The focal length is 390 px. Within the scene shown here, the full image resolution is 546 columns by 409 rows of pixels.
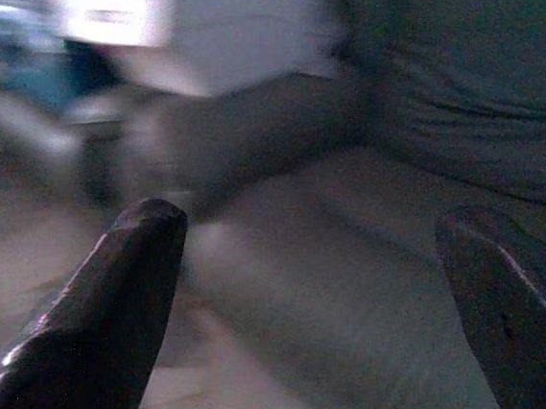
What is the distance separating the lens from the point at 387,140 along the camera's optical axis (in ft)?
3.031

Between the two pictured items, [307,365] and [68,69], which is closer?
[307,365]

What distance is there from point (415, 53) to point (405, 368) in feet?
2.175

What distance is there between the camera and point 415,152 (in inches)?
34.52

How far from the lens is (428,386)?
48.2 cm

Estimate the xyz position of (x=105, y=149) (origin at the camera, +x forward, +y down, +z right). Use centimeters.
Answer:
(94.9, -13.3, -40.2)

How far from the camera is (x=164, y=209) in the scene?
0.300 feet

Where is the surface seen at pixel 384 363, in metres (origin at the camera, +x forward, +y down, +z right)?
(0.516, 0.211, 0.148)

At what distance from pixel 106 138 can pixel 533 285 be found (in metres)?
0.975

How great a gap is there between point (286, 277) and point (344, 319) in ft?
0.370

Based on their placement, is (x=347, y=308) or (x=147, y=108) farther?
(x=147, y=108)

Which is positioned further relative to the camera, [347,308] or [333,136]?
[333,136]

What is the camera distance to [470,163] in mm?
809

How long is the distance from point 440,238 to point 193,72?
75.4 centimetres

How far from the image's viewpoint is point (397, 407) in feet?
1.677

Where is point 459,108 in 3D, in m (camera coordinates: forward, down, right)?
(0.806, -0.203, 0.392)

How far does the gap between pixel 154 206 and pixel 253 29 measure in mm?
814

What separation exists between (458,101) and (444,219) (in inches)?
32.24

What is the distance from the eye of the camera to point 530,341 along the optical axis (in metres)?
0.064

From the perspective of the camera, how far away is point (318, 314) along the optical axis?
57.7 cm

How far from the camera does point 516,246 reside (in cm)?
7.2
